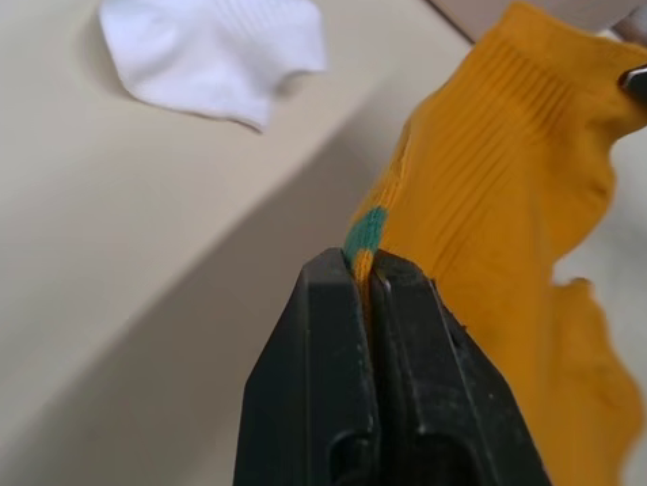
Depth to the surface at <600, 110>, please. Measure in millimeters. No need to be exact. Leave out the unit.
=> 177
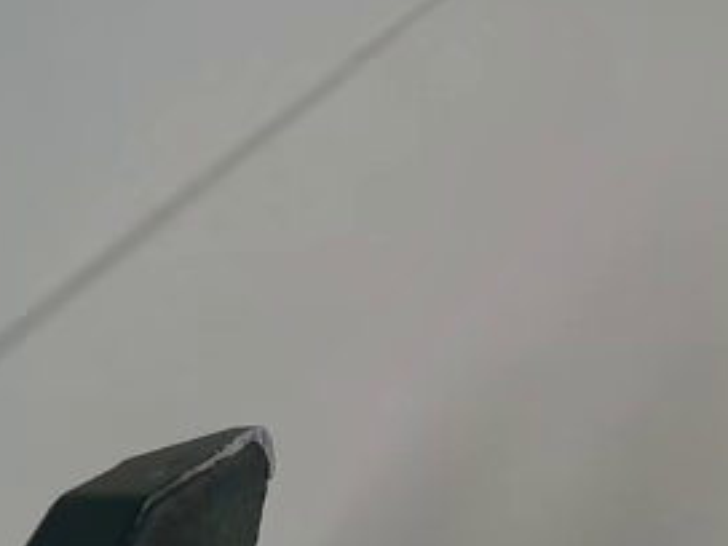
Depth to the surface at <164, 496>, please. Measure in millimeters. No need to be exact. Leave out the unit.
=> 78
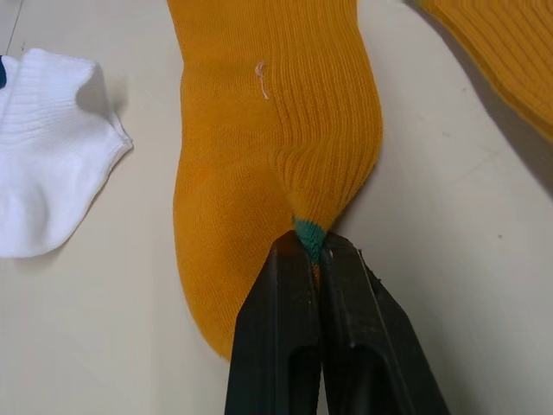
Depth to the surface at <269, 68>, please. Measure in millimeters. No need to be exact. Leave out the unit.
=> 125
